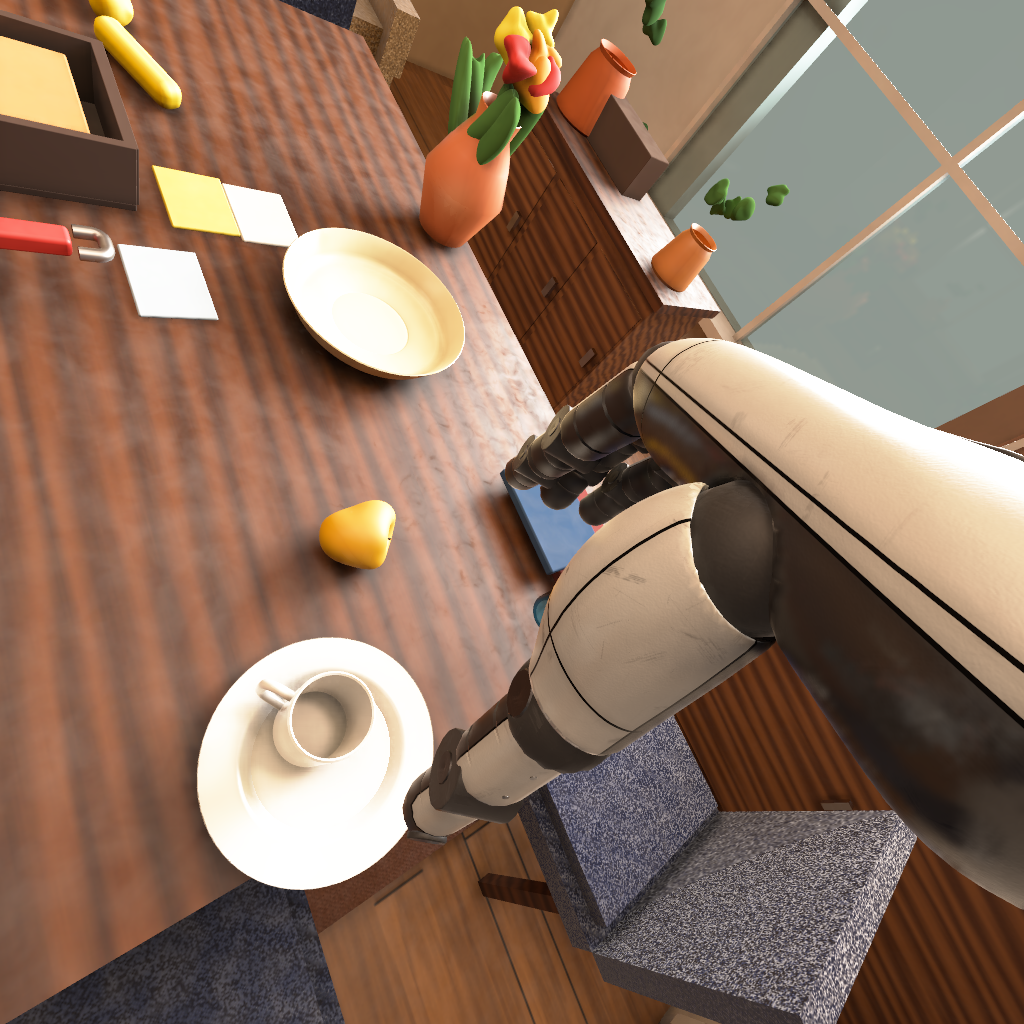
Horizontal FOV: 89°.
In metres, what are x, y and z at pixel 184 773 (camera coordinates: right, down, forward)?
(-0.338, 0.270, 0.539)

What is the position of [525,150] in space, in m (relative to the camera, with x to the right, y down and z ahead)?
(0.054, -1.451, 2.096)

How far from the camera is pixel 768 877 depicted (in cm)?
96.0

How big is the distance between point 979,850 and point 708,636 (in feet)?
0.145

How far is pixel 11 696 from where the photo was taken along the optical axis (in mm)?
496

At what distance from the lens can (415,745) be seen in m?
0.653

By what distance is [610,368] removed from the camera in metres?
2.106

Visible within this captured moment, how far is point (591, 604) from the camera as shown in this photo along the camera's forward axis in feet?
0.362

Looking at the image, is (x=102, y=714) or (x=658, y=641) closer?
(x=658, y=641)

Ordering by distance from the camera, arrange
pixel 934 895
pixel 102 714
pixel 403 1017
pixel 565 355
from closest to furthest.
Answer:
pixel 102 714 → pixel 403 1017 → pixel 934 895 → pixel 565 355

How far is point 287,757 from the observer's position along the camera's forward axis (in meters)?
0.566

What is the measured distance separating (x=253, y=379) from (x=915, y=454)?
33.43 inches

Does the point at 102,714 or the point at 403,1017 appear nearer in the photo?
the point at 102,714

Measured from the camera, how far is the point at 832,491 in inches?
3.31

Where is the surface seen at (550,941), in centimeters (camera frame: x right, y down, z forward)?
(10.2, 113.3, 137.7)

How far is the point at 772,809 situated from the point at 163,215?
83.33 inches

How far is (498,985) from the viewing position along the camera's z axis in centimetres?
127.1

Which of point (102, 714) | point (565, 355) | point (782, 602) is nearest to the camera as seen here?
point (782, 602)

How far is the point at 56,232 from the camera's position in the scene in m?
0.623

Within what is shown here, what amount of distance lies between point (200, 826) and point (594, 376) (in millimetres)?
1918

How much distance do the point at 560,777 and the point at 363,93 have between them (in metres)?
1.641

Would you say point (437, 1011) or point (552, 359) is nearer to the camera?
point (437, 1011)

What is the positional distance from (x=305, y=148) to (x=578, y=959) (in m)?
2.057
